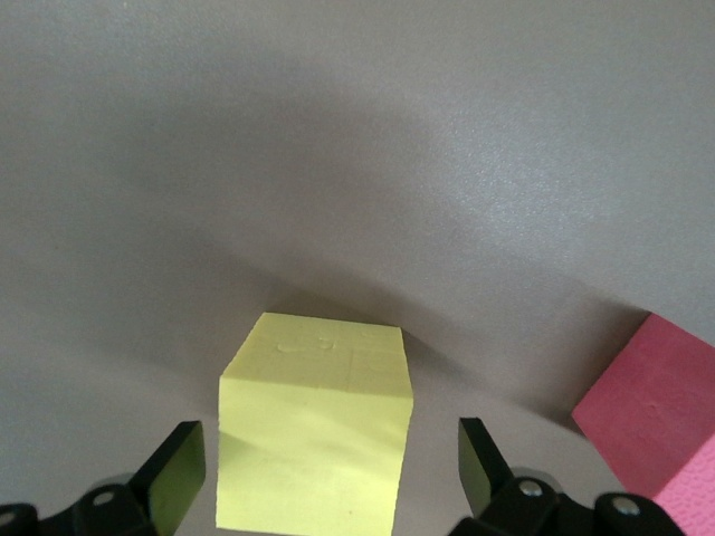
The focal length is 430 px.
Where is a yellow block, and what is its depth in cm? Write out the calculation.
Pixel: (316, 391)
Edges: (219, 418), (406, 434)
Apparent size = sqrt((406 - 219)^2 + (434 - 418)^2) = 188 px
Real size: about 6.1 cm
Distance from the camera = focal length * real size / apparent size = 430 * 6.1 / 188 = 14.0 cm
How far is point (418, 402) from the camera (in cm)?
20.3
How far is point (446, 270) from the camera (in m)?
0.186
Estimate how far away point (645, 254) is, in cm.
18.2
